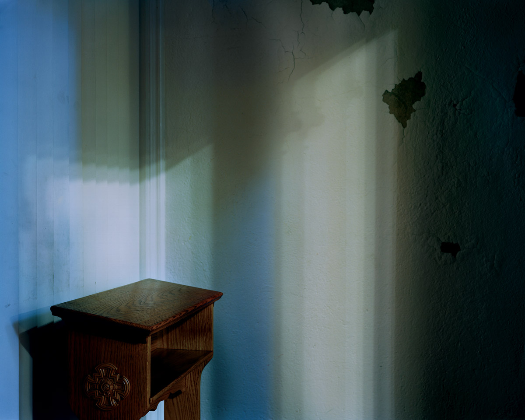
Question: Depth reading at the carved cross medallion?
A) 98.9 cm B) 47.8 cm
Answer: A) 98.9 cm

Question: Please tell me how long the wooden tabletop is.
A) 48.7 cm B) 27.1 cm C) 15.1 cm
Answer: A) 48.7 cm

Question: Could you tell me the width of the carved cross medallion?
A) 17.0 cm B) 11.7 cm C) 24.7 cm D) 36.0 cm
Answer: B) 11.7 cm

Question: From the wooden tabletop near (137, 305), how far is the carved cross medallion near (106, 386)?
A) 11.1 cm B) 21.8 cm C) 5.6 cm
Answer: B) 21.8 cm

